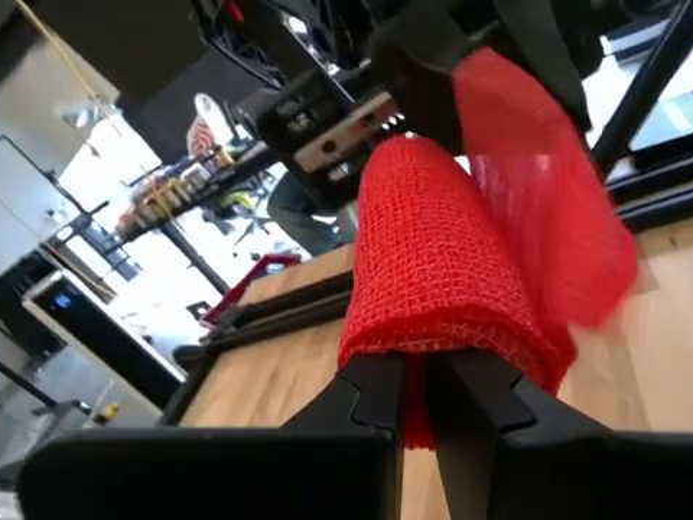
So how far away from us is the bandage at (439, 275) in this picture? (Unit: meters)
0.10 m

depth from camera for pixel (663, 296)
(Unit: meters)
0.35 m

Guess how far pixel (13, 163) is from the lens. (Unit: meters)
4.07 m

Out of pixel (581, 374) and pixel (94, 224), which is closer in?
pixel (581, 374)

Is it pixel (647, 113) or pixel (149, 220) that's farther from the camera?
pixel (149, 220)

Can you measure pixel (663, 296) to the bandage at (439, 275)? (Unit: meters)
0.34 m

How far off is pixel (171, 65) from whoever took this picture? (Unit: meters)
3.37 m

